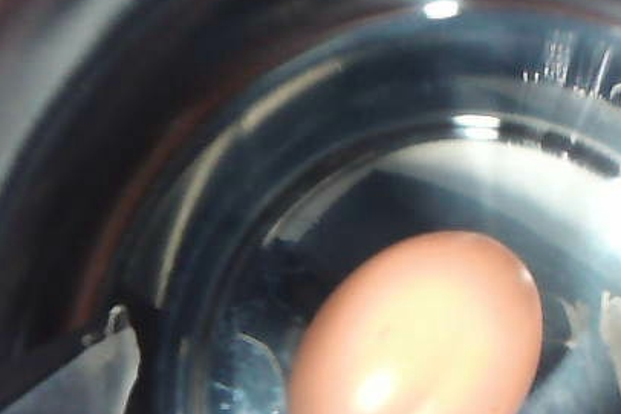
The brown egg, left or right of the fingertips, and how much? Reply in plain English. Approximately 0.7cm to the right.
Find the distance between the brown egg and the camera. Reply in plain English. It's roughly 12.2cm from the lens.
